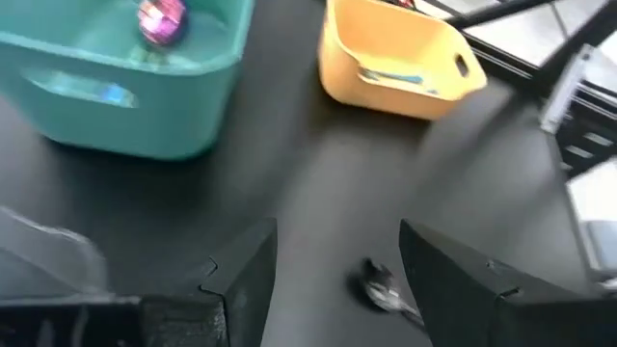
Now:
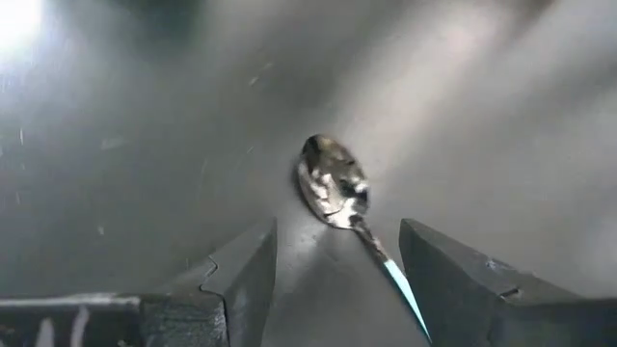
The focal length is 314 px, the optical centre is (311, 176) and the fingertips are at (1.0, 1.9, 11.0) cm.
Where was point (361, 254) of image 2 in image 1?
[409, 327]
